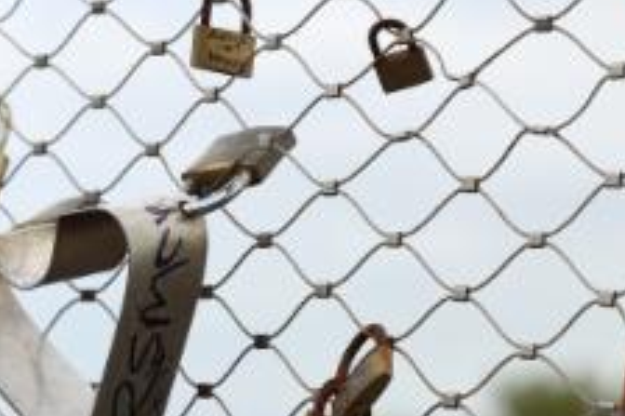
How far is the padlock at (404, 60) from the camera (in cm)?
141.9
